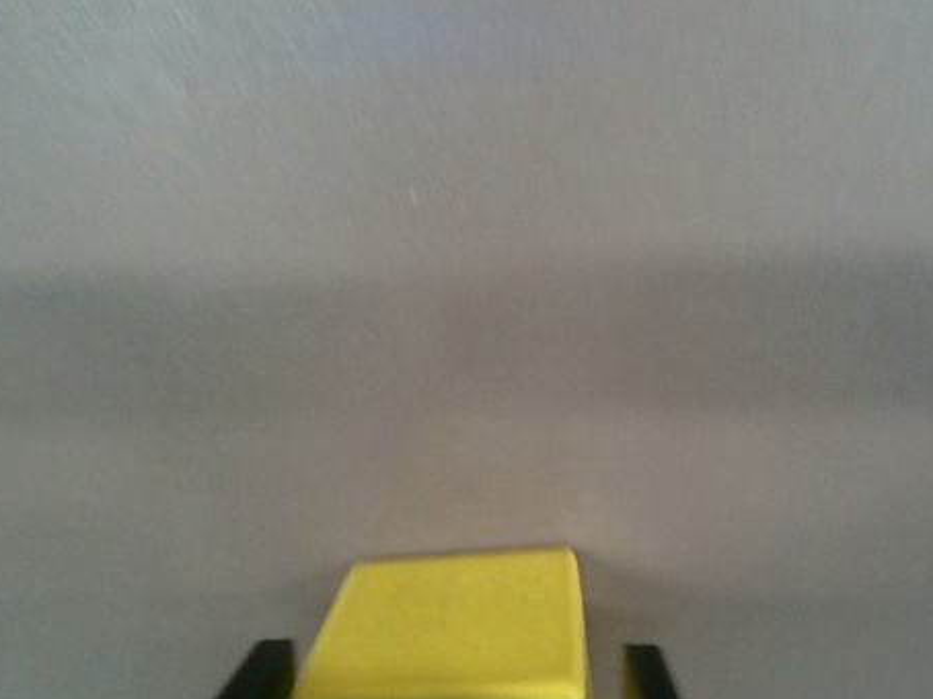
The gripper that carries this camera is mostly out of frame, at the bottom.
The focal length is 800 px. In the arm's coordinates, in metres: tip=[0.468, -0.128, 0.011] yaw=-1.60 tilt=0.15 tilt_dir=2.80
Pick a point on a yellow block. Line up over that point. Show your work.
Yellow block: pixel (440, 697)
Going straight down, the gripper lands at: (464, 683)
Error right in the image ≈ -0.001 m
Error up in the image ≈ 0.018 m
Image right, in the arm's axes = (cos(yaw), sin(yaw)) = (cos(-1.60), sin(-1.60)) = (-0.029, -1.000)
Image up, in the arm's axes = (-sin(yaw), cos(yaw)) = (1.000, -0.029)
Move = error right × image right + error up × image up = -0.001 × (-0.029, -1.000) + 0.018 × (1.000, -0.029) = (0.018, 0.000) m
Target = tip + move = (0.468, -0.128) + (0.018, 0.000) = (0.486, -0.128) m
Length of the move = √(0.018² + 0.000²) = 0.018 m
Lined up already (within 0.02 m)? 0.018 < 0.02, so yes
